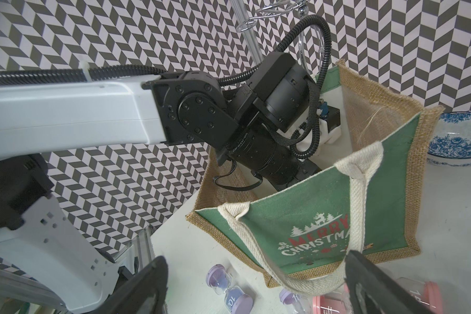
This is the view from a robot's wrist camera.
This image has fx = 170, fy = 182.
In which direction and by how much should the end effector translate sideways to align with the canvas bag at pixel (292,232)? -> 2.2 inches to the right
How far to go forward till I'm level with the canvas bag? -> 3.5 inches
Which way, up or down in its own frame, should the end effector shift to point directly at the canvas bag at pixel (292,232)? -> down
